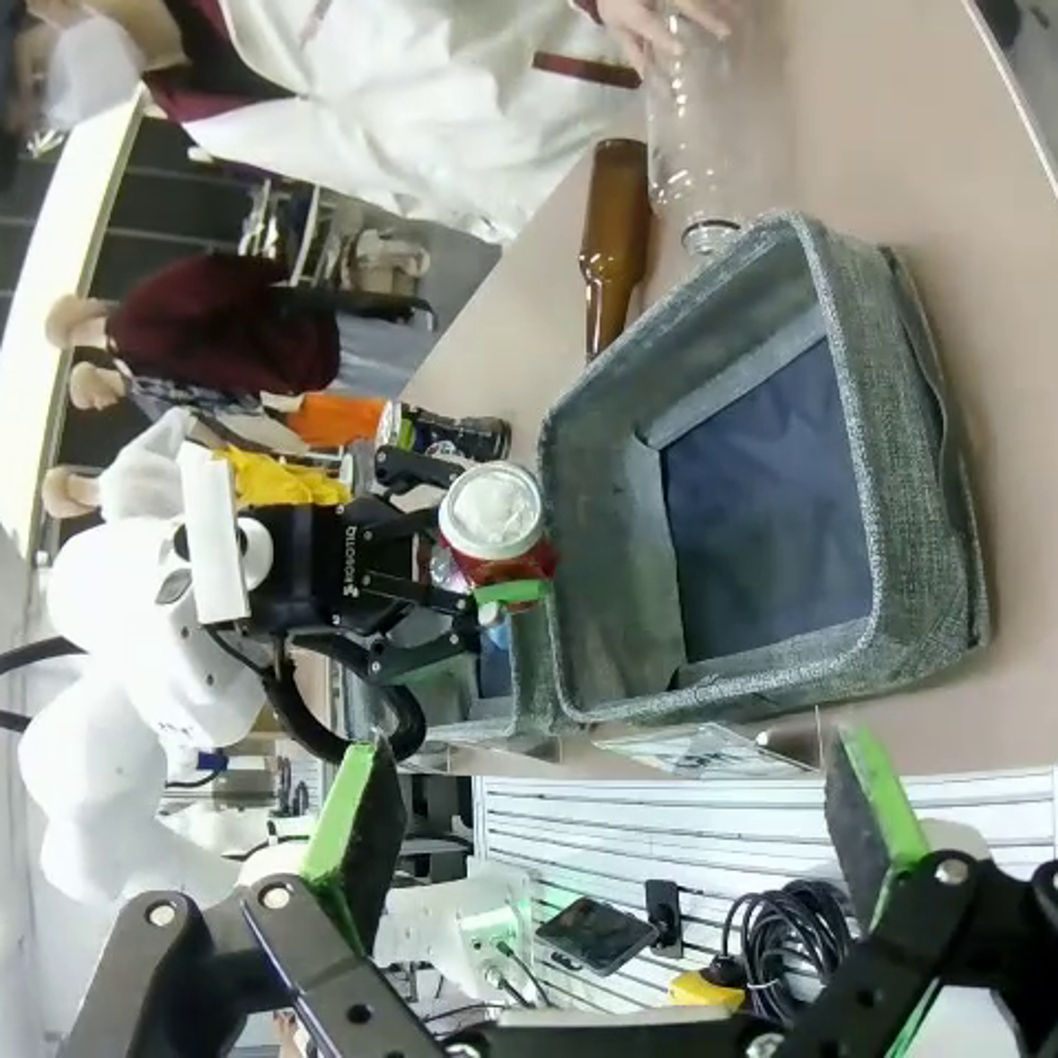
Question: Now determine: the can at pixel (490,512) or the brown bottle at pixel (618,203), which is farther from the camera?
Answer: brown bottle

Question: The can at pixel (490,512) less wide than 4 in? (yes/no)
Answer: yes

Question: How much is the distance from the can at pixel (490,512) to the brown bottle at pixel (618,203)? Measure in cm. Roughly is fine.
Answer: 36

